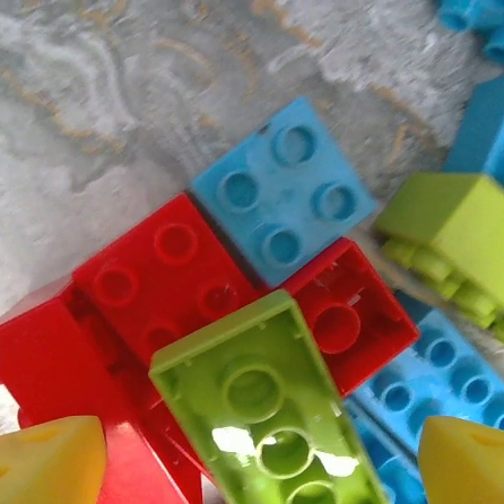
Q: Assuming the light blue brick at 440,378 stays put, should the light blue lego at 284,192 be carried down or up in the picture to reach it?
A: down
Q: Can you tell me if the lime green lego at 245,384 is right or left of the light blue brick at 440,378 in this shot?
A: left
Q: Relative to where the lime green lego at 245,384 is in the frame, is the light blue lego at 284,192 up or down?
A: up
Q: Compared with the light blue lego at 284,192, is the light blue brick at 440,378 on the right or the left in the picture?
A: right
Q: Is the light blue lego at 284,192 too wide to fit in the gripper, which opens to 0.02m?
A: yep
